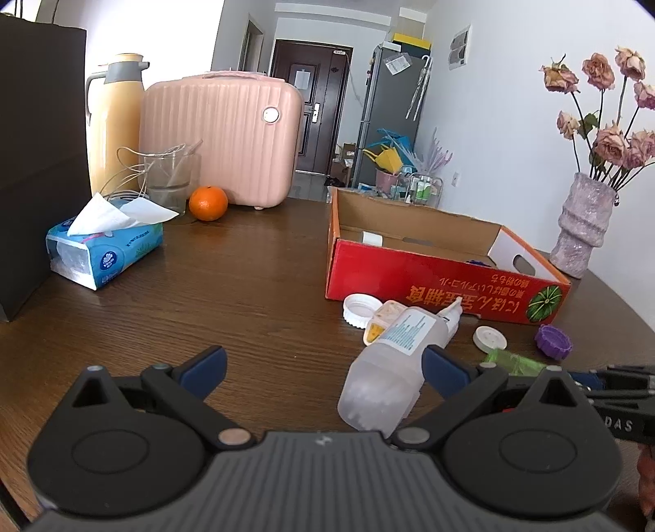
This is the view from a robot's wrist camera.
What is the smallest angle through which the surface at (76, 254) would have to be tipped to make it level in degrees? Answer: 88
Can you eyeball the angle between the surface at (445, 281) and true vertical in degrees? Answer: 2
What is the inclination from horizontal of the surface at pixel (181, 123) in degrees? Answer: 89
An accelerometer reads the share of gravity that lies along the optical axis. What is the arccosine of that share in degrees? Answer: 62
